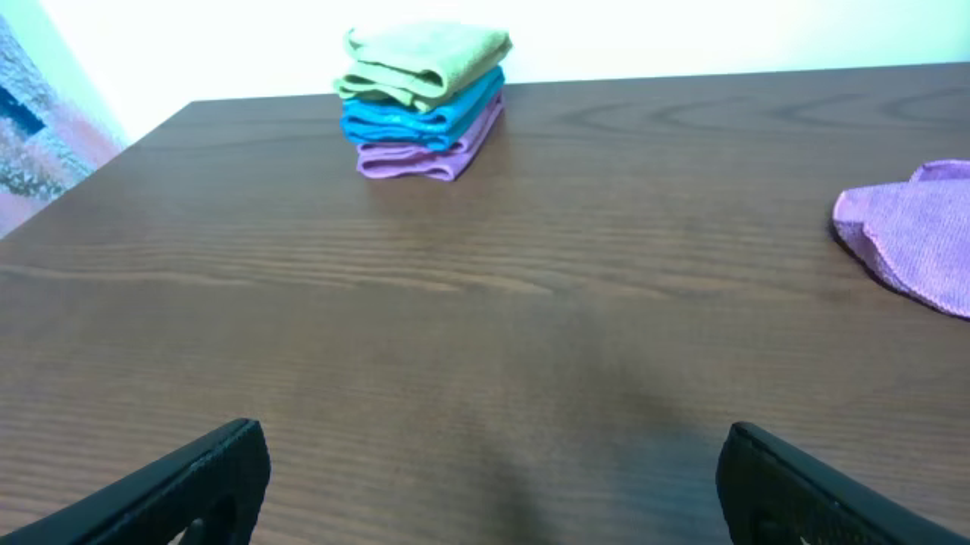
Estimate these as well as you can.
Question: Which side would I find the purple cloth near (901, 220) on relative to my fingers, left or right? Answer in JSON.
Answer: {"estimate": "right"}

